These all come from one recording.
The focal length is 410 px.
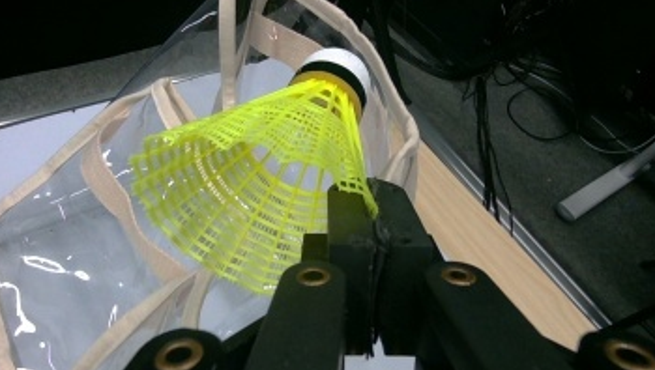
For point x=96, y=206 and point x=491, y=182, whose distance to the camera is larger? Point x=491, y=182
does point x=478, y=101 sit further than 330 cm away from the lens No
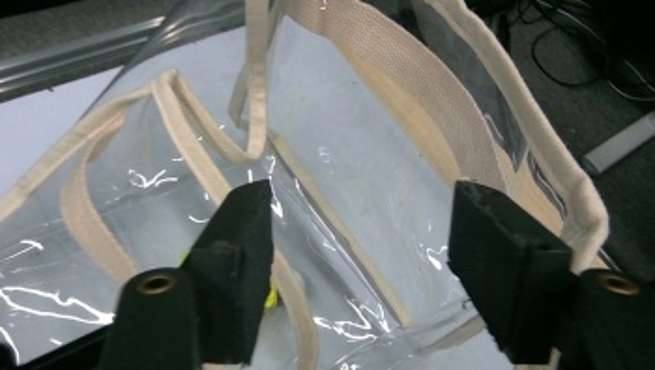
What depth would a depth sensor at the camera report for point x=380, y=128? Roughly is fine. About 37 cm
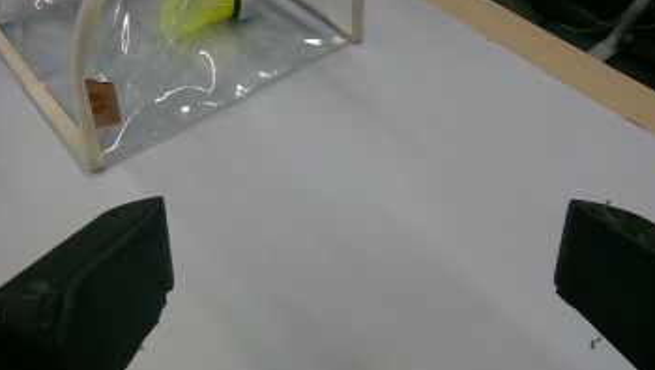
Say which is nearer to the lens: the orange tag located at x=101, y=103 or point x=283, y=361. Point x=283, y=361
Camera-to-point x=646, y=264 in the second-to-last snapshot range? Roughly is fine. About 112 cm
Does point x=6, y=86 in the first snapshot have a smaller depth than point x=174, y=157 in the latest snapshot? No
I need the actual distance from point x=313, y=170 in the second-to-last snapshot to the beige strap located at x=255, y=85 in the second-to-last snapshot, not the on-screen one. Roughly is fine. About 12 cm
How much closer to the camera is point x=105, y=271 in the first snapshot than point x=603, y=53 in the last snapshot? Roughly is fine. 107 cm
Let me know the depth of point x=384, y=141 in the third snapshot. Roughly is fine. About 31 cm
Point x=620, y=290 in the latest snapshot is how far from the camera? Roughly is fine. About 7 cm
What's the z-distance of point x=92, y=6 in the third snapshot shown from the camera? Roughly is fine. About 24 cm
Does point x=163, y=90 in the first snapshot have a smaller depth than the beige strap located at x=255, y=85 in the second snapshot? No
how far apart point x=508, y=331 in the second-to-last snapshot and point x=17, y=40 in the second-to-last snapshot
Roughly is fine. About 139 cm
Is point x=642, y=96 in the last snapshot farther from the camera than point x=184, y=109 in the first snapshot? Yes
